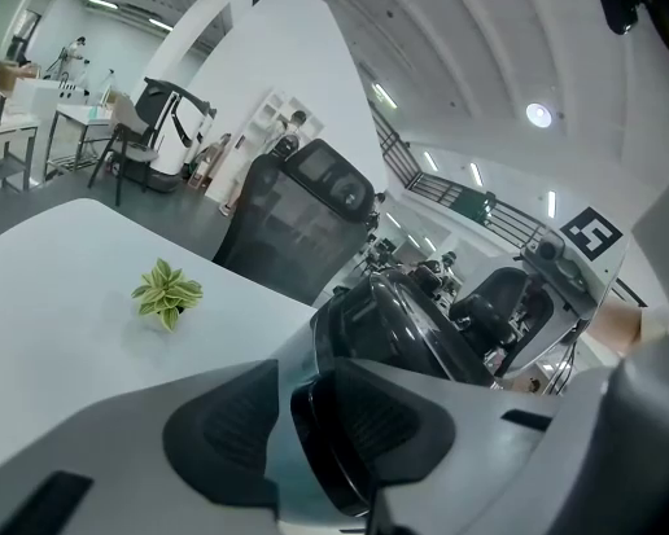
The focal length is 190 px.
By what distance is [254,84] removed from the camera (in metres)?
2.095

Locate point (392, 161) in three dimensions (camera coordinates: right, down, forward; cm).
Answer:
(177.8, -311.1, 539.7)

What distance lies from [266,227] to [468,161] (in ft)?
22.332

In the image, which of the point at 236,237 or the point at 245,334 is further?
the point at 236,237

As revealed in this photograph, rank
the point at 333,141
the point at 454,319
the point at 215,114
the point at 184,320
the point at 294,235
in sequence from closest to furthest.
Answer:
the point at 454,319, the point at 184,320, the point at 294,235, the point at 215,114, the point at 333,141

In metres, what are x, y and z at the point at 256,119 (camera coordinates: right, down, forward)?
(-1.080, -2.182, 2.310)

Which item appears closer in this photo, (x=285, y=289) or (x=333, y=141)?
(x=285, y=289)

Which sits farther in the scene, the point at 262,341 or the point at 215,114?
the point at 215,114

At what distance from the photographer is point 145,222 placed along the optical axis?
1.191m

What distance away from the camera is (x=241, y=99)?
214.2cm

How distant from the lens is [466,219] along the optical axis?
13.994 ft

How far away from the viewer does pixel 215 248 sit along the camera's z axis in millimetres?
1738

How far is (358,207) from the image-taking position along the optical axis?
2.336 feet

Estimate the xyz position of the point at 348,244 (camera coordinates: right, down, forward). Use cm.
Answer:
(5.4, -9.2, 77.9)

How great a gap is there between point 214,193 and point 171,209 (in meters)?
0.990

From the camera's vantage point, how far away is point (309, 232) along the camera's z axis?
705 mm

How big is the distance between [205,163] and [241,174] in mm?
543

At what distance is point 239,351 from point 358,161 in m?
3.882

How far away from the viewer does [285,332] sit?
380mm

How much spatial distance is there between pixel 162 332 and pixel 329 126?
361.5 cm

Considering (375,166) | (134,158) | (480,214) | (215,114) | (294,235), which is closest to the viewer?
(294,235)

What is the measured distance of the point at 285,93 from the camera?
2282mm

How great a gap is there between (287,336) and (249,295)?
11.5 centimetres
